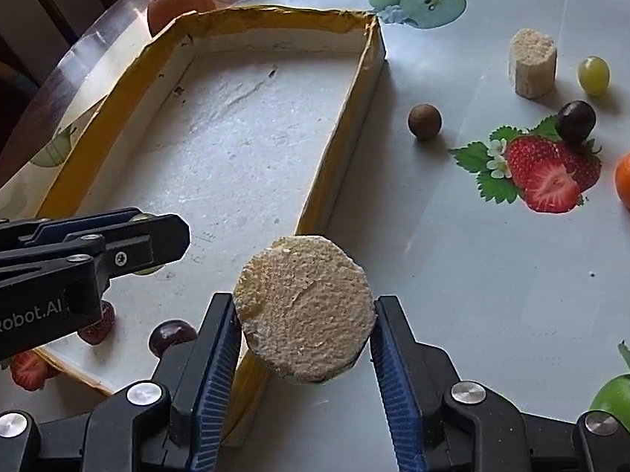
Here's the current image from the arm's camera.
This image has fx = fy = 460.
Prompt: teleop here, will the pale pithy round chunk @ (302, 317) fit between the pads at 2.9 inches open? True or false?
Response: True.

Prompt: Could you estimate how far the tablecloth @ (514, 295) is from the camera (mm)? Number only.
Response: 209

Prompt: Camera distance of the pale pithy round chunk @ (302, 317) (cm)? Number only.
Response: 10.9

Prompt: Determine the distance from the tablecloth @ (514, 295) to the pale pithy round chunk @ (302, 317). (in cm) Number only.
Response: 14.7

